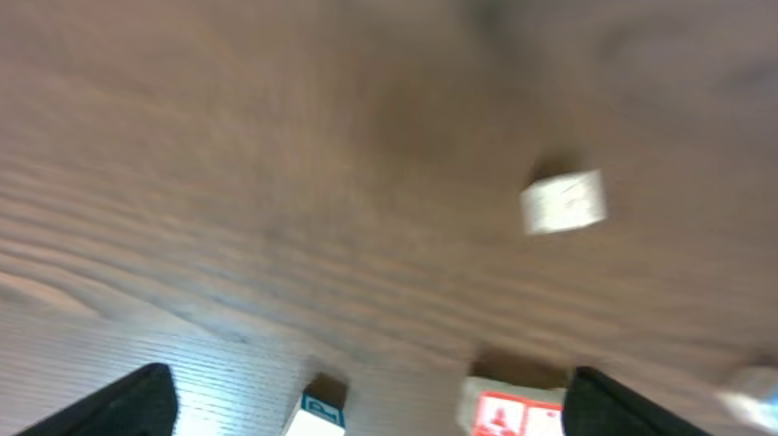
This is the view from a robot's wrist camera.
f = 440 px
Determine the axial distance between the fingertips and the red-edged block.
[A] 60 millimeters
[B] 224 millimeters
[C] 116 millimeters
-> [C]
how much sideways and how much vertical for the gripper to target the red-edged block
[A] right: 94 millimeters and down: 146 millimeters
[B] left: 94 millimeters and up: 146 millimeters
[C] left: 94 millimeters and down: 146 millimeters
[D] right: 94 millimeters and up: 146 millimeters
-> [A]
